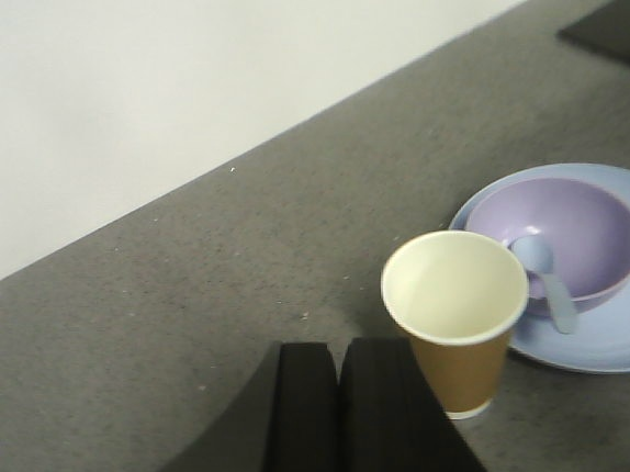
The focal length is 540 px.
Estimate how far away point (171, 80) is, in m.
0.587
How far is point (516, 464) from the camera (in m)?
0.384
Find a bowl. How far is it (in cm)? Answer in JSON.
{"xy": [594, 233], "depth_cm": 46.9}
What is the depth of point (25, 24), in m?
0.487
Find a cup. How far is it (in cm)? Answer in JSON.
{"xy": [454, 288], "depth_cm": 38.5}
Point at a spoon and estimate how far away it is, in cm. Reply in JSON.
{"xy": [532, 251], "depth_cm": 48.3}
